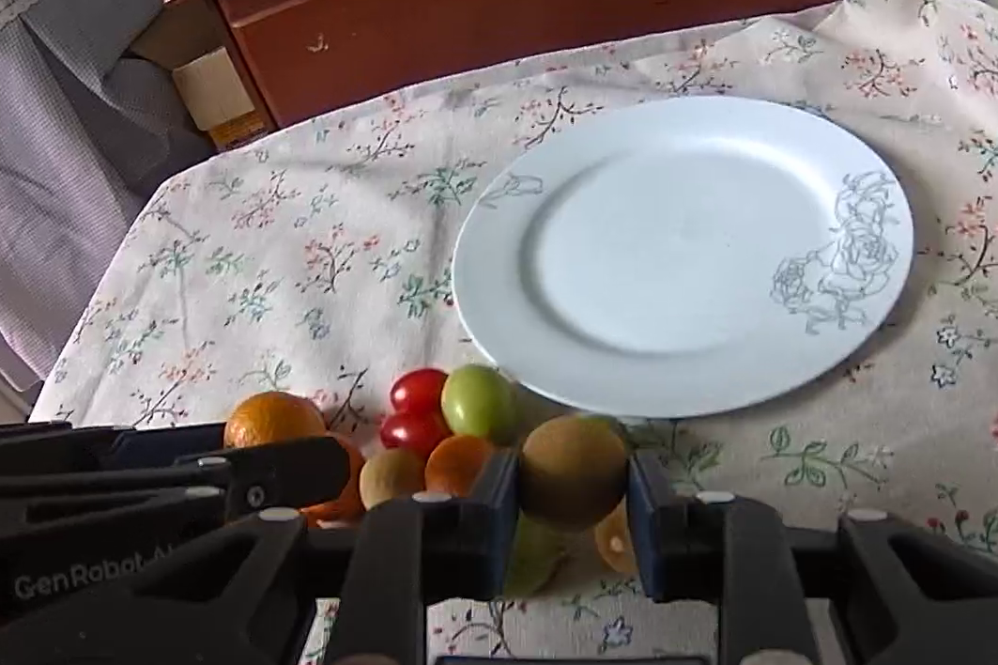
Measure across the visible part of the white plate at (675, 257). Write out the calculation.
Real size ~ 19.9 cm
Opposite edges: (455, 293), (911, 220)
Size in pixels = sqrt((911 - 455)**2 + (293 - 220)**2) = 462 px
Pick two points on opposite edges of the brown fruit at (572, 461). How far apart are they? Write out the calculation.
Real size ~ 2.4 cm
Opposite edges: (570, 530), (575, 416)
Size in pixels = sqrt((575 - 570)**2 + (530 - 416)**2) = 114 px
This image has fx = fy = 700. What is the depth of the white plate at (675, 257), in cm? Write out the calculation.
Distance = focal length * real size / size in pixels = 700 * 19.9 / 462 = 30.2 cm
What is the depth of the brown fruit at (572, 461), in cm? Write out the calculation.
Distance = focal length * real size / size in pixels = 700 * 2.4 / 114 = 14.7 cm
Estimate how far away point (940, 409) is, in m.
0.22
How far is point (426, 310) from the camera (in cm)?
32.0
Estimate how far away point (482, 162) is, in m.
0.40
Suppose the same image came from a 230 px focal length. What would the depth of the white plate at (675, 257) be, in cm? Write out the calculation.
Distance = focal length * real size / size in pixels = 230 * 19.9 / 462 = 9.9 cm
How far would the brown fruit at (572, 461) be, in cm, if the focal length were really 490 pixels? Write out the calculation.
Distance = focal length * real size / size in pixels = 490 * 2.4 / 114 = 10.3 cm
